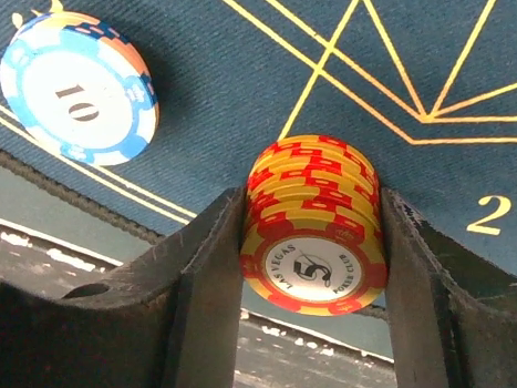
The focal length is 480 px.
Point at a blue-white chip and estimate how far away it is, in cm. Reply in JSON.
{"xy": [76, 88], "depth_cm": 11.9}
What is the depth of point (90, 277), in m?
0.20
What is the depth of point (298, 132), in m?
0.14
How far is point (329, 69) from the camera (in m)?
0.13
